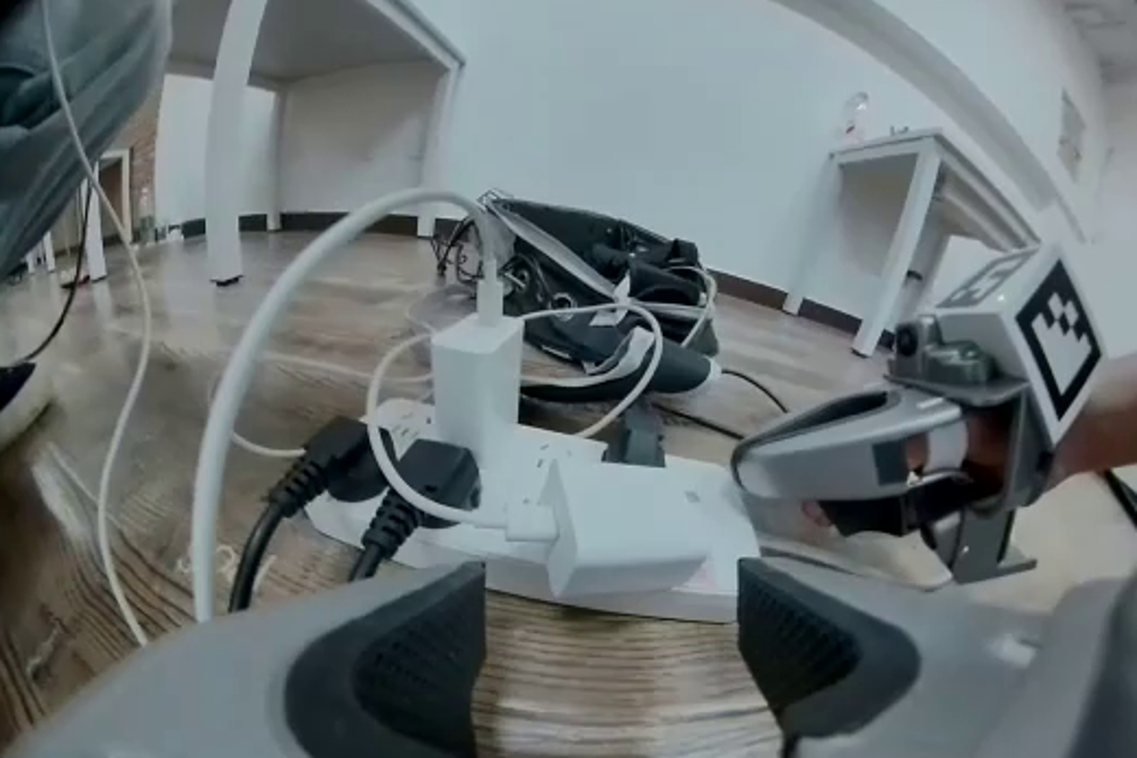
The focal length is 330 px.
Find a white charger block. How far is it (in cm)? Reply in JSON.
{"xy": [630, 534], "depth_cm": 10.6}
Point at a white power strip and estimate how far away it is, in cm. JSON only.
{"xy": [514, 564], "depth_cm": 12.0}
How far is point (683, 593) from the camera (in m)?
0.125
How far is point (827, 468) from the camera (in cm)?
13.1
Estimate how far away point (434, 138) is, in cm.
98.8
